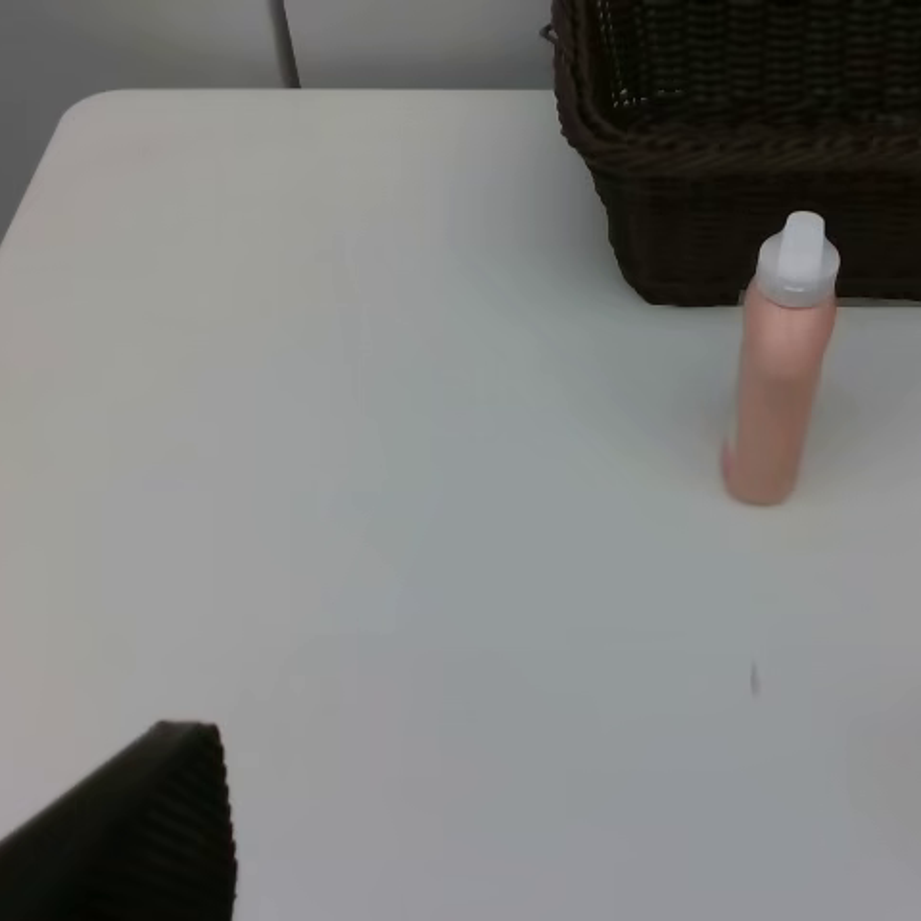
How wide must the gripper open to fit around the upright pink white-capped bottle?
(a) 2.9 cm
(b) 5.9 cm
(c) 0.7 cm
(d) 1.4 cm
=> a
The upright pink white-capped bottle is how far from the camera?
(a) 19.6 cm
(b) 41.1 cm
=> b
